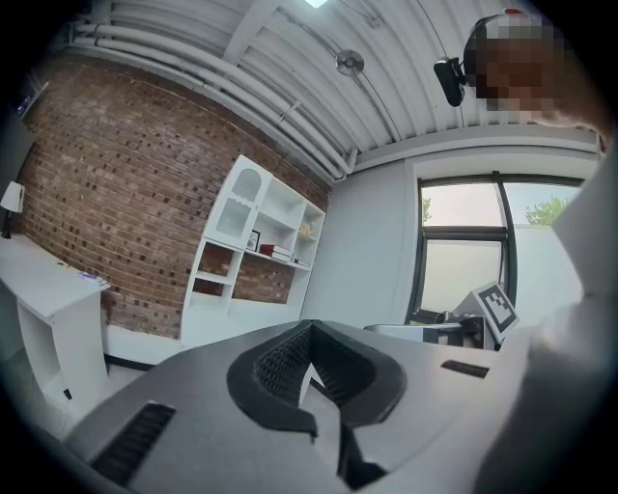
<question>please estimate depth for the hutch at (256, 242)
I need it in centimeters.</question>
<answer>The depth is 129.4 cm.</answer>
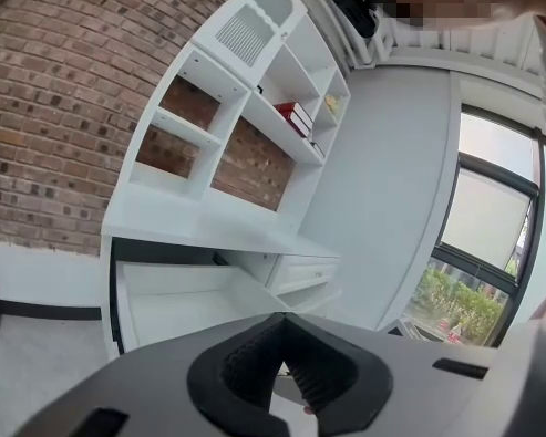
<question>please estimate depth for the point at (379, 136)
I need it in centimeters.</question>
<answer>The depth is 118.1 cm.</answer>
